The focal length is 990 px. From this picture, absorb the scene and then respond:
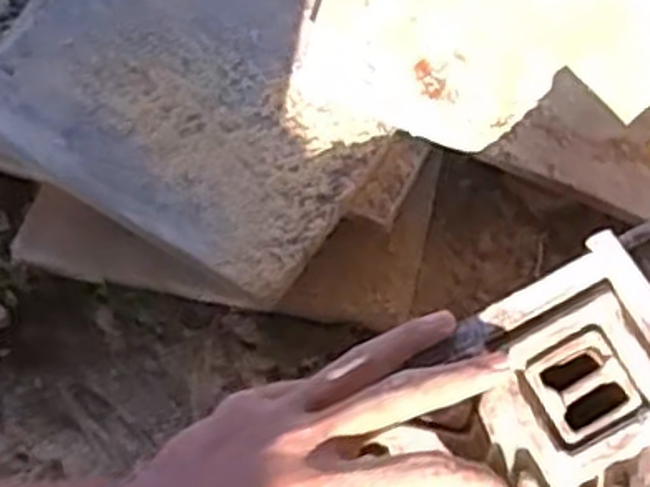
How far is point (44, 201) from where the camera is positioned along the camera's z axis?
0.646m

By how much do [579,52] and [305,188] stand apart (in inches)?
8.09

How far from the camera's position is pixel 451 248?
2.097 ft

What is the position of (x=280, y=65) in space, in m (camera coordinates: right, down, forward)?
(-0.028, -0.113, 0.626)

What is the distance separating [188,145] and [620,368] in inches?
11.45

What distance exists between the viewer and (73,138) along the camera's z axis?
617 mm

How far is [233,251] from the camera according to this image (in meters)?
0.578

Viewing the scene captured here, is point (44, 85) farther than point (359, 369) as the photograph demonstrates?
Yes

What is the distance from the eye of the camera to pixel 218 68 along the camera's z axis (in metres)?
0.627

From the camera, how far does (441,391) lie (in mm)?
442

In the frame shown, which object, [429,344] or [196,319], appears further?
[196,319]

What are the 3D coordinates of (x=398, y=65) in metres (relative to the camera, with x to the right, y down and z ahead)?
(0.044, -0.107, 0.589)

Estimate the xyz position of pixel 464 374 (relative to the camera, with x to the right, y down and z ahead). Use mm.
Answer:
(63, 59, 450)

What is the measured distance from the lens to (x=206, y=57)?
632 mm

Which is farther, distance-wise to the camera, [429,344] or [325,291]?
[325,291]

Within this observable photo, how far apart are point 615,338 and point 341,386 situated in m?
0.133

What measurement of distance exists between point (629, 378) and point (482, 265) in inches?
7.50

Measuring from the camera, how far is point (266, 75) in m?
0.623

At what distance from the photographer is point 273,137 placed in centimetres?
60.8

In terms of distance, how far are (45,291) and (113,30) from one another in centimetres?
17.2

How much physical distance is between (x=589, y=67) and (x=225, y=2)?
245 millimetres
